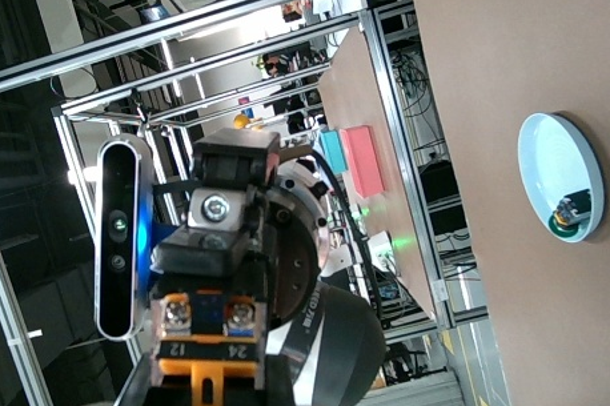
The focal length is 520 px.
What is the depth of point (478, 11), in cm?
85.0
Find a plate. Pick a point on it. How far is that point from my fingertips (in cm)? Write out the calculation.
Where the fingertips would meet: at (217, 385), depth ≈ 16.4 cm
Plate: at (557, 159), depth ≈ 69.8 cm
Forward = object depth - fingertip depth = 69.8 - 16.4 = 53.4 cm
Right of the fingertips ≈ 42.8 cm
Down from the fingertips ≈ -11.3 cm
Total distance = sqrt(forward^2 + right^2 + down^2) = sqrt(53.4^2 + 42.8^2 + (-11.3)^2) = 69.4 cm
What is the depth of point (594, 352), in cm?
75.3
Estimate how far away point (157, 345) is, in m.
0.129
